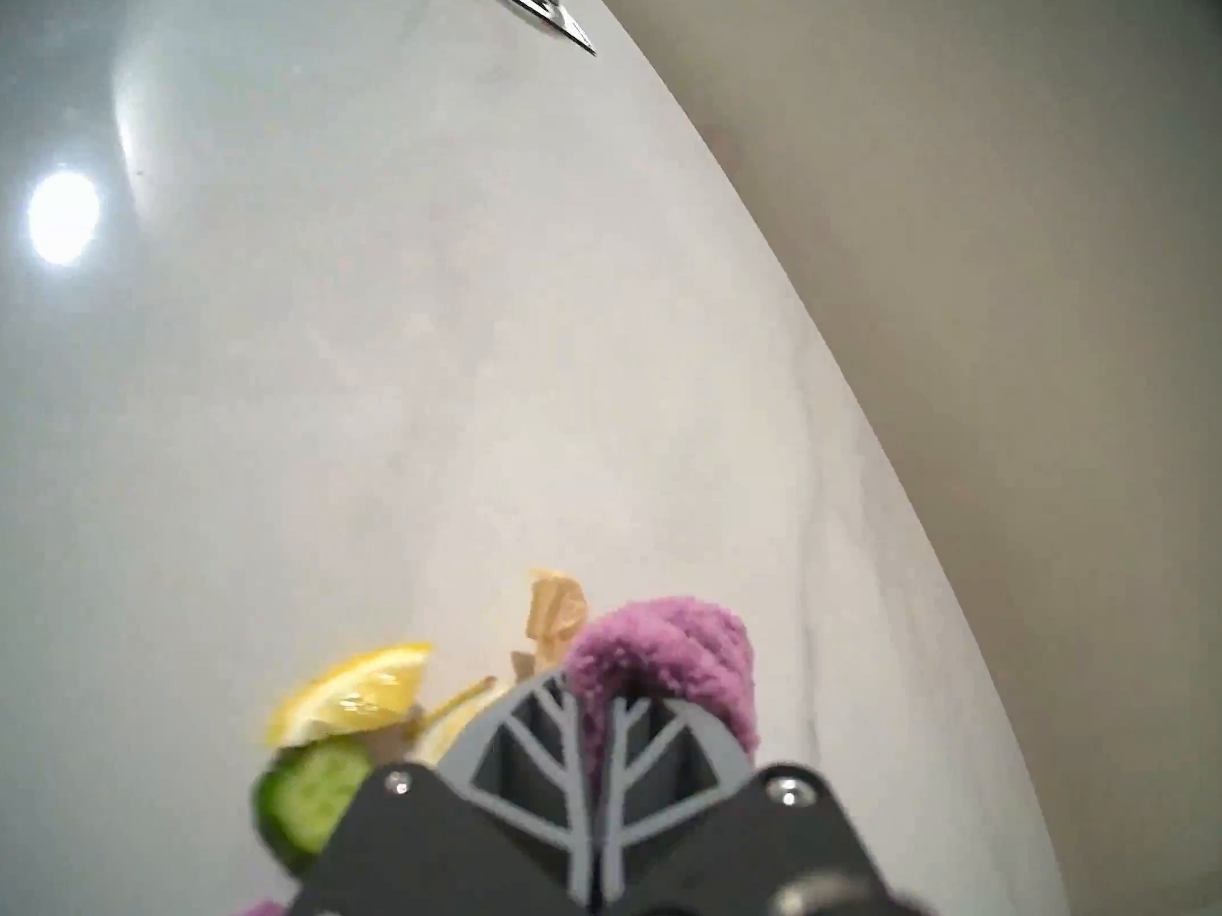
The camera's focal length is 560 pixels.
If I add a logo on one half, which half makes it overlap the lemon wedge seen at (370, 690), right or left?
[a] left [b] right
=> [a] left
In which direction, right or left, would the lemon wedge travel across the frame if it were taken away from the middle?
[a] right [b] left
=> [b] left
